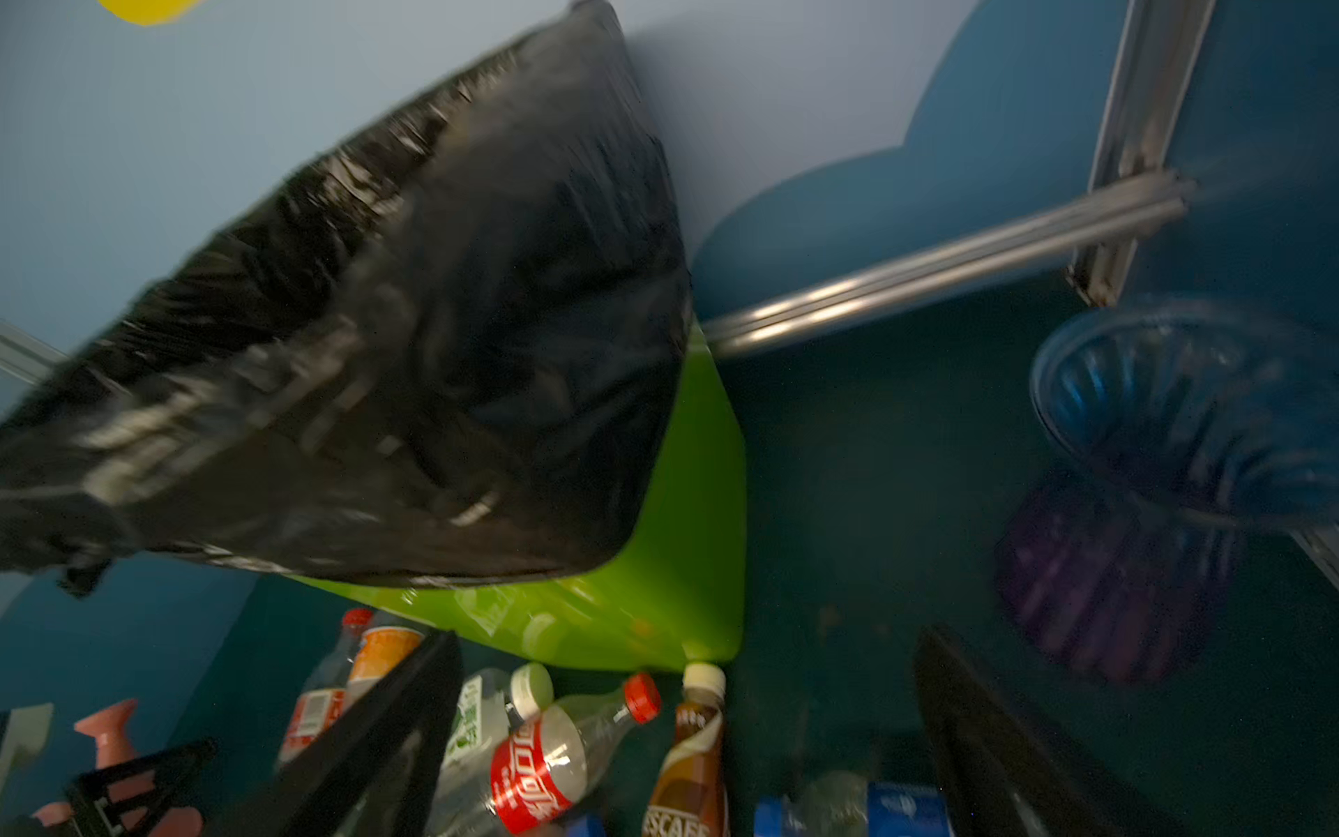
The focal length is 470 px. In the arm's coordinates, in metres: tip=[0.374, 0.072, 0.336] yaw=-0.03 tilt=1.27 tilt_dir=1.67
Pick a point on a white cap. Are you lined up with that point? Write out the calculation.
White cap: at (532, 684)
Where the gripper would land if lowered straight down: (849, 797)
Gap right in the picture ≈ -0.244 m
Gap up in the picture ≈ 0.081 m
Picture right, in the arm's axes = (cos(yaw), sin(yaw)) = (cos(-0.03), sin(-0.03)) = (1.000, -0.030)
Picture up, in the arm's axes = (-sin(yaw), cos(yaw)) = (0.030, 1.000)
Move = gap right × picture right + gap up × picture up = -0.244 × (1.000, -0.030) + 0.081 × (0.030, 1.000) = (-0.242, 0.088) m
Goal = tip + move = (0.374, 0.072) + (-0.242, 0.088) = (0.132, 0.160) m
Length of the move = √((-0.242)² + 0.088²) = 0.258 m
Lined up (within 0.02 m)? 0.258 ≥ 0.02, so no
